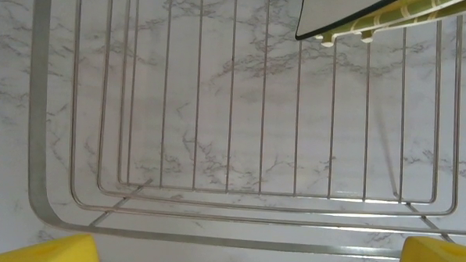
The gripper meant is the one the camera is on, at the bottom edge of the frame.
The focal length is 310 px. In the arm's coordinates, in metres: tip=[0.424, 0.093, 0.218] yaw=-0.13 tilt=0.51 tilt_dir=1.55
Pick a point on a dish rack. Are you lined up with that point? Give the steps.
Dish rack: at (42, 98)
Spot straight below the gripper: (262, 186)
Offset right in the picture ≈ -0.147 m
Offset up in the picture ≈ 0.067 m
Picture right, in the arm's axes = (cos(yaw), sin(yaw)) = (cos(-0.13), sin(-0.13)) = (0.992, -0.130)
Picture up, in the arm's axes = (-sin(yaw), cos(yaw)) = (0.130, 0.992)
Move = offset right · picture right + offset up · picture up = -0.147 · (0.992, -0.130) + 0.067 · (0.130, 0.992) = (-0.137, 0.086) m
Goal = tip + move = (0.424, 0.093) + (-0.137, 0.086) = (0.287, 0.179) m
Length of the move = √((-0.137)² + 0.086²) = 0.162 m
Lined up (within 0.02 m)? 0.162 ≥ 0.02, so no
